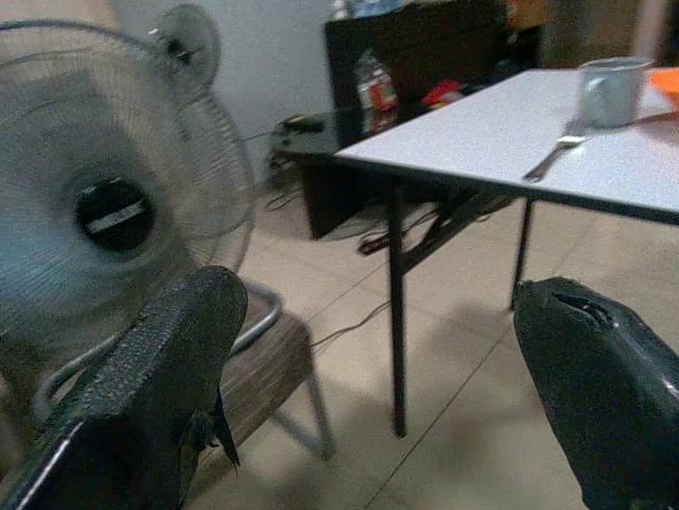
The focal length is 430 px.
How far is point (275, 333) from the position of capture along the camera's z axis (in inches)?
28.60

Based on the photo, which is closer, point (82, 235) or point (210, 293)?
point (210, 293)

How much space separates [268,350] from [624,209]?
0.528 meters

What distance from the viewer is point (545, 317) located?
8.6 centimetres

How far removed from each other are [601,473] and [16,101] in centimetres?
54.7

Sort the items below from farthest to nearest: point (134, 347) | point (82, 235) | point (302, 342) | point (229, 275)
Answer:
point (302, 342), point (82, 235), point (229, 275), point (134, 347)

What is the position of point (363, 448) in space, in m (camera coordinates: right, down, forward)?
(0.045, 0.419, 0.929)

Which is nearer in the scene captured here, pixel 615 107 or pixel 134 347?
pixel 134 347

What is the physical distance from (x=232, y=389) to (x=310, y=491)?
0.362 metres

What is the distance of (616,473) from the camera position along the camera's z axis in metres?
0.067

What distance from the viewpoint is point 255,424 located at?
710 millimetres

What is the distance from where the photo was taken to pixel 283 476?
0.898m

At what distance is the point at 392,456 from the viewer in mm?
910

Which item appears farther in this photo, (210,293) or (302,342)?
(302,342)

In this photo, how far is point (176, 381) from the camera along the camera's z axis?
2.66 inches

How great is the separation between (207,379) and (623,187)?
485 mm

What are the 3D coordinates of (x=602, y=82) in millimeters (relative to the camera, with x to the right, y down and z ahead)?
(338, -224, 560)

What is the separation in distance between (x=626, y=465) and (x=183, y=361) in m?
0.070

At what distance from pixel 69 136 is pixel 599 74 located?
2.125ft

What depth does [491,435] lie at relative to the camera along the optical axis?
0.918m

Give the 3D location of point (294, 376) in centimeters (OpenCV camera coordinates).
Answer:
(-8.5, 21.5, 76.1)

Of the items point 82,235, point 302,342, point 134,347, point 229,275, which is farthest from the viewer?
point 302,342

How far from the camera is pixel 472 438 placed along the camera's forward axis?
917mm
